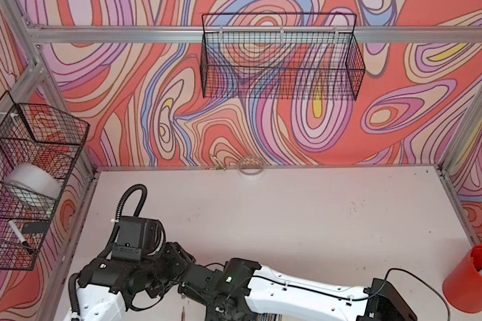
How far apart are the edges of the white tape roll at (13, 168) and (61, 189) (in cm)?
10.8
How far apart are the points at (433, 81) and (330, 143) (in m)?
0.335
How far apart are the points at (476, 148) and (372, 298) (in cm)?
83.5
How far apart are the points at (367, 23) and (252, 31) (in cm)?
28.9
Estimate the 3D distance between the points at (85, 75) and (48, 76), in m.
0.090
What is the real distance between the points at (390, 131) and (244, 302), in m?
0.820
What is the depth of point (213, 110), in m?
1.104
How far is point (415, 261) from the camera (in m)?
1.021
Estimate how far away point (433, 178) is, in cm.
121.4
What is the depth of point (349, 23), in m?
0.921
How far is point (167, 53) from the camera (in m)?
0.970
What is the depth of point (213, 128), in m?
1.148
